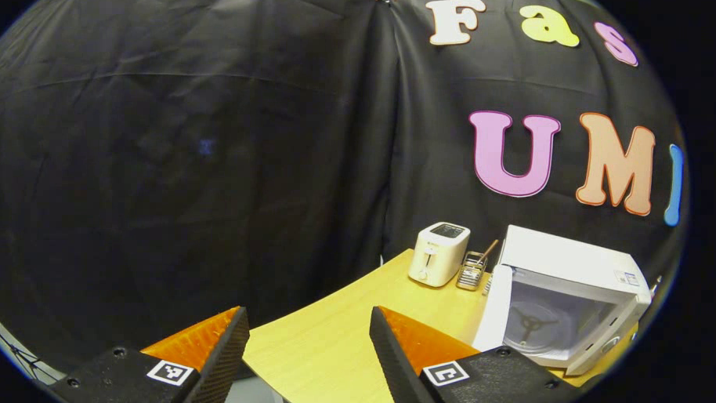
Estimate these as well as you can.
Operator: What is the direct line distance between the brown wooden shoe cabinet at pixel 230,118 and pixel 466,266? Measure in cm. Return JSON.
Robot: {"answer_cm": null}
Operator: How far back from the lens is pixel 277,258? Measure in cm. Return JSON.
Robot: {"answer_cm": 64.7}
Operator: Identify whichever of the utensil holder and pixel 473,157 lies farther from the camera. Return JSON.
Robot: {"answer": "pixel 473,157"}
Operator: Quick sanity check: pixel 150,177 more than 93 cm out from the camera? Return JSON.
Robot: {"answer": false}
